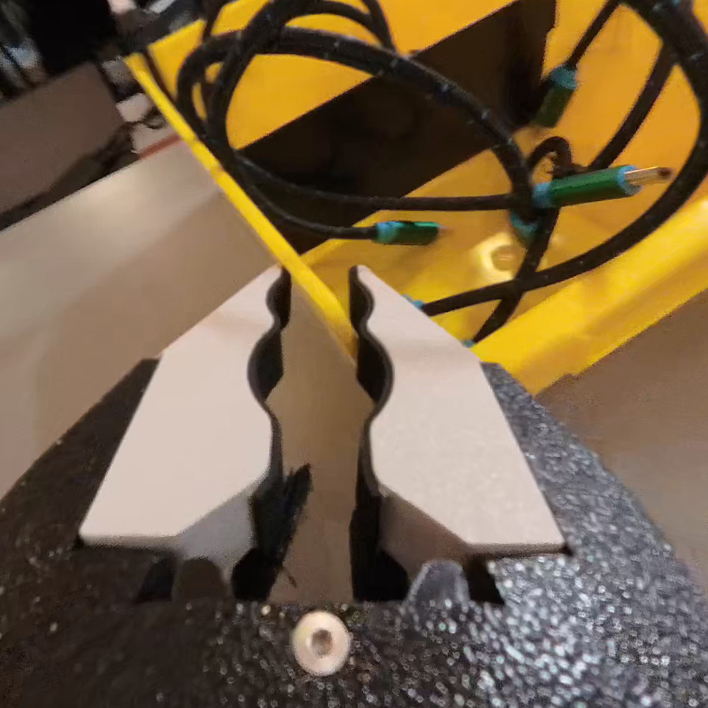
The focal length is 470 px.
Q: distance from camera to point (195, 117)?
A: I'd estimate 168 mm.
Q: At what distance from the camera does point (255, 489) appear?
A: Approximately 71 mm.
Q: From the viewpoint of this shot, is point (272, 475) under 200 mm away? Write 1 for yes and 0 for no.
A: 1
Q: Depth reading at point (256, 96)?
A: That's 296 mm.
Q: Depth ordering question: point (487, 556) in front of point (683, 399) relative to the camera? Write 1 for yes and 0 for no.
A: 1
